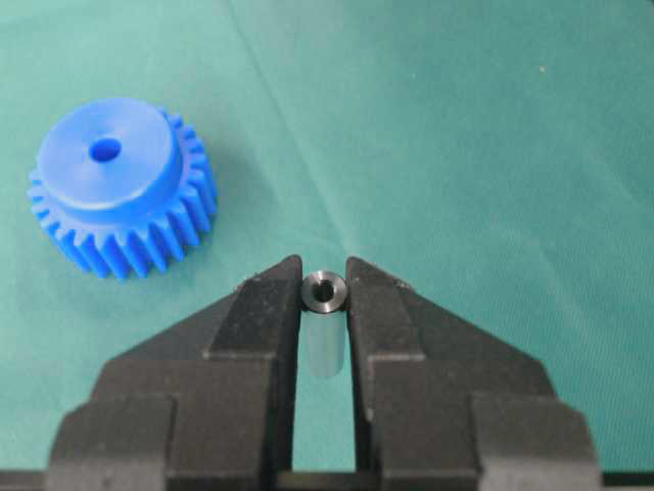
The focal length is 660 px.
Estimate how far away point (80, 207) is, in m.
0.270
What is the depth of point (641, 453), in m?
0.251
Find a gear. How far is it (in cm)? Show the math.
Location: (124, 193)
Edge pixels: (64, 117), (184, 255)
Apparent size = √((184 − 64)² + (255 − 117)²) = 183 px
Actual size ≈ 8.1 cm
Depth = focal length × actual size / apparent size = 660 × 8.1 / 183 = 29.2 cm
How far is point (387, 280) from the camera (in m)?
0.133
